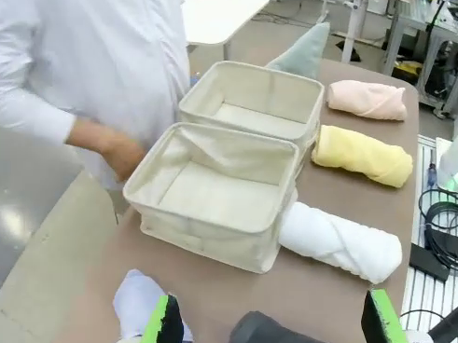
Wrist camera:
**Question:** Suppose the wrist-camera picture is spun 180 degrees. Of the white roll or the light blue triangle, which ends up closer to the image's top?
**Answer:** the white roll

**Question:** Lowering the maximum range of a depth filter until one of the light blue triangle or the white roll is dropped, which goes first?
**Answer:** the light blue triangle

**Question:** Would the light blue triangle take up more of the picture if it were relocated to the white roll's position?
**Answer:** yes

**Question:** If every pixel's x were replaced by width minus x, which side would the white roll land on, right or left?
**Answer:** left

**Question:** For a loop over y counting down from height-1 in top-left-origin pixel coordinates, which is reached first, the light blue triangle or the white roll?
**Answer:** the white roll

